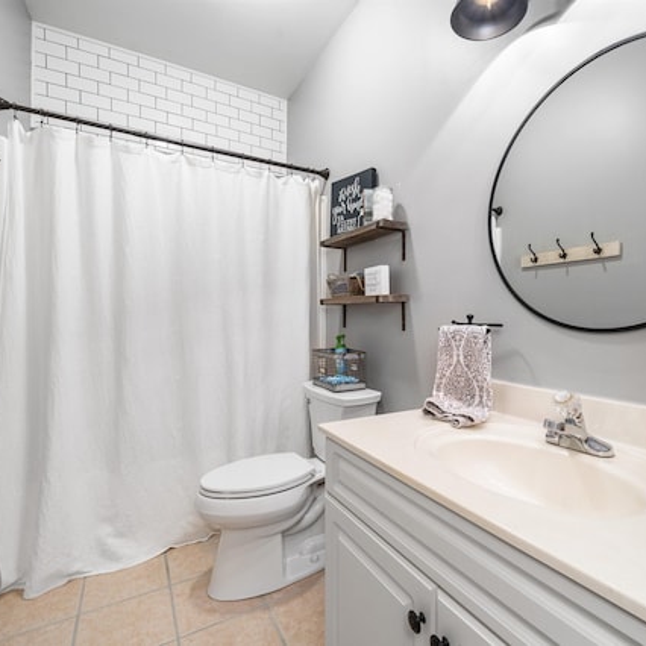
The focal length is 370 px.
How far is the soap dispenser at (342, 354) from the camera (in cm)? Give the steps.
Endpoints: (341, 333), (341, 375)
Real size ≈ 20.7 cm
Size in the image = 375 − 333 = 42 px
Depth = focal length × real size ÷ size in the image = 370 × 20.7 ÷ 42 = 182.4 cm
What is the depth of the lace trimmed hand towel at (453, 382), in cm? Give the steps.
Endpoints: (474, 324), (453, 425)
Real size ≈ 32.5 cm
Size in the image = √((474 − 453)² + (425 − 324)²) = 103 px
Depth = focal length × real size ÷ size in the image = 370 × 32.5 ÷ 103 = 116.7 cm
